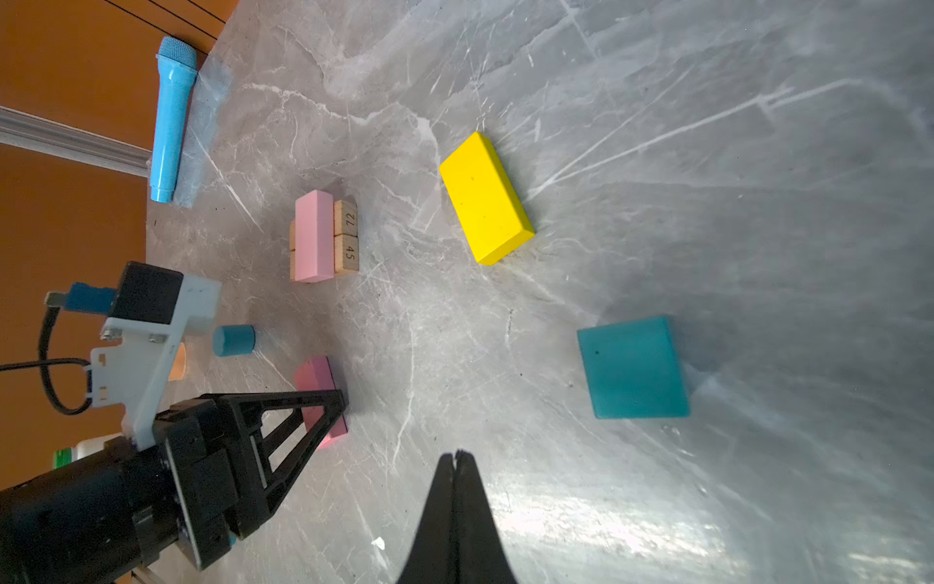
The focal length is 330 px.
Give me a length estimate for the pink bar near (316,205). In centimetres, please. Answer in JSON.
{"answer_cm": 6.3}
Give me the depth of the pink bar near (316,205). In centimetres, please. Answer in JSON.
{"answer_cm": 23.7}
